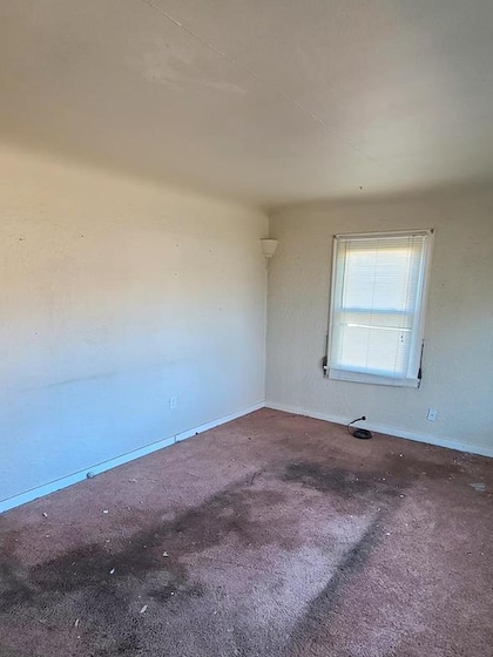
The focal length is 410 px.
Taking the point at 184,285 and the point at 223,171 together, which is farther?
the point at 184,285

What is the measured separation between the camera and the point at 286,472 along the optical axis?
325cm

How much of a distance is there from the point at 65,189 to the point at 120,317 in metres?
0.96

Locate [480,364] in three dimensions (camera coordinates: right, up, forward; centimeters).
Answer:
(209, -34, 359)

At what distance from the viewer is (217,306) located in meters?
4.28

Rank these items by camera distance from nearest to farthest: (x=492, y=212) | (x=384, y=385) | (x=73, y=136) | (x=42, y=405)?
1. (x=73, y=136)
2. (x=42, y=405)
3. (x=492, y=212)
4. (x=384, y=385)

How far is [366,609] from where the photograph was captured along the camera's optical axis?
1.78 m

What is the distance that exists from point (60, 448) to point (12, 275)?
1.26m

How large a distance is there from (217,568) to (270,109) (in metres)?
2.31

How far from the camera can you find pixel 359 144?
8.24 ft

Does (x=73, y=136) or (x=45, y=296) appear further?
(x=45, y=296)

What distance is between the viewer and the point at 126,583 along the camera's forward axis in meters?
1.96

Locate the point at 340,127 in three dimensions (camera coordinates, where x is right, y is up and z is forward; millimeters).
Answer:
(483, 994, 2241)

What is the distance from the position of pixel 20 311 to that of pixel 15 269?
27 centimetres

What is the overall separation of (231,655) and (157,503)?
1339mm

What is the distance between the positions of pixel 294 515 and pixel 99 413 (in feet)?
5.68

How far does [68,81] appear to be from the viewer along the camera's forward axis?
1805mm

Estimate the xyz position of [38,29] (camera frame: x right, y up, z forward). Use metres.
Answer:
(-0.66, 0.92, 1.46)

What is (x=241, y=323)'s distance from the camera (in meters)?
4.62

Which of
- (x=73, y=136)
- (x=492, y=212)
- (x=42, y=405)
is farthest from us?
(x=492, y=212)

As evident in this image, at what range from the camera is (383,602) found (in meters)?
1.83

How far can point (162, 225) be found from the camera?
369 cm
